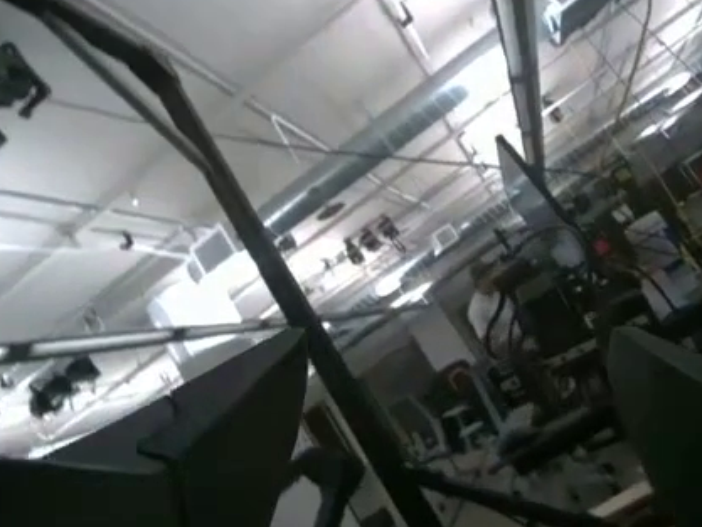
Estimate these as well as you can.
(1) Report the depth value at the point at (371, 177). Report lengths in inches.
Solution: 137.6
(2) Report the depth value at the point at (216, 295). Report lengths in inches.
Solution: 140.0
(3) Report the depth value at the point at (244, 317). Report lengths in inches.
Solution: 148.8
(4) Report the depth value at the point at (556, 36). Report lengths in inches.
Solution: 100.6
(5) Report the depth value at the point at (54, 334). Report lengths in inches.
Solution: 139.5
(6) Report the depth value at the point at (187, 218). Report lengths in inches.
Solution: 129.9
